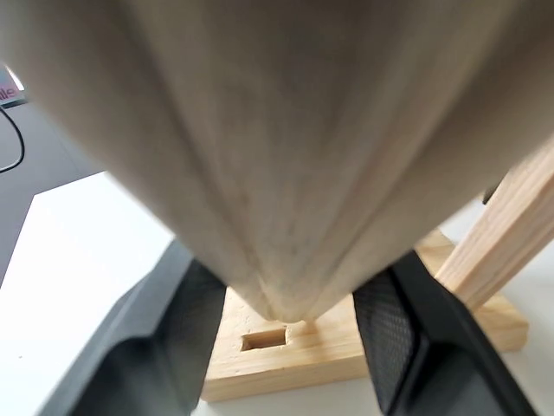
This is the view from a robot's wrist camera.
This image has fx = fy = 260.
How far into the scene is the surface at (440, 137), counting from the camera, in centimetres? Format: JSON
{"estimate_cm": 3.9}
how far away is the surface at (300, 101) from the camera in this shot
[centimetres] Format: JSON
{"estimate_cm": 3.7}
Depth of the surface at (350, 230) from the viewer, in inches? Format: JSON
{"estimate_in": 2.2}
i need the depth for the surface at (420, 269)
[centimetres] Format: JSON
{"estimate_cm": 6.6}
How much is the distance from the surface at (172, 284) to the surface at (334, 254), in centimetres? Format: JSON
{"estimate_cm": 3.9}
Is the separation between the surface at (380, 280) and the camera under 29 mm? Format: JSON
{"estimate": false}
